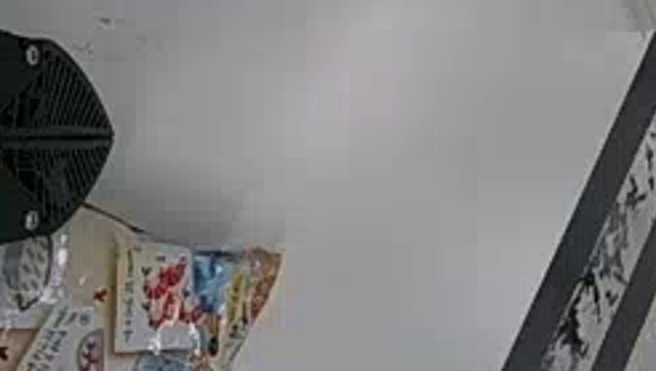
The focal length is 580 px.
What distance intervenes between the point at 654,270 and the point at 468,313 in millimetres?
2705

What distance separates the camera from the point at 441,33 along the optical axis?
1.133 ft

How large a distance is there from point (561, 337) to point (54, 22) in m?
2.336

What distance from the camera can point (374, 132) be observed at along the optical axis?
325mm

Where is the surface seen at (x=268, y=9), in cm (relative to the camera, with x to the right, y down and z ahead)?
(-2.8, -8.3, 26.4)

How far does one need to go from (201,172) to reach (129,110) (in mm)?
44

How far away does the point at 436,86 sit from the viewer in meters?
0.351

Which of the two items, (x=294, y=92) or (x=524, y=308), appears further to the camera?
(x=524, y=308)

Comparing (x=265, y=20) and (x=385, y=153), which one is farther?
(x=385, y=153)

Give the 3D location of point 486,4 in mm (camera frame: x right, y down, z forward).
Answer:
(100, -116, 368)

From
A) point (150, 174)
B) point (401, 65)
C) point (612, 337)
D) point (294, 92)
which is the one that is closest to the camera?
point (150, 174)

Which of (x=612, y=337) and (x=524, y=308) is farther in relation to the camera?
(x=612, y=337)

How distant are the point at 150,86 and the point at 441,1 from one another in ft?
0.618

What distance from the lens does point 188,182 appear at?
0.256 meters

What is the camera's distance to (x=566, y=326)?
7.436 ft

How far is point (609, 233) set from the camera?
2363 millimetres

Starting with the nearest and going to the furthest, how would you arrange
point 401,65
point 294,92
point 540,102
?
point 294,92, point 401,65, point 540,102

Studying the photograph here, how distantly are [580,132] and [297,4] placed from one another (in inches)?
11.70

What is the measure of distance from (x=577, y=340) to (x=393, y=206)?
2.269m

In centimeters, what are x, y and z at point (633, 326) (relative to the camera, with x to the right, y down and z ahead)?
(132.9, 61.1, 269.5)

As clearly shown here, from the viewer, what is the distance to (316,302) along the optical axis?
0.320 m

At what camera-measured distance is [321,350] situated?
1.083ft

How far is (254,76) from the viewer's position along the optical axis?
26.6cm
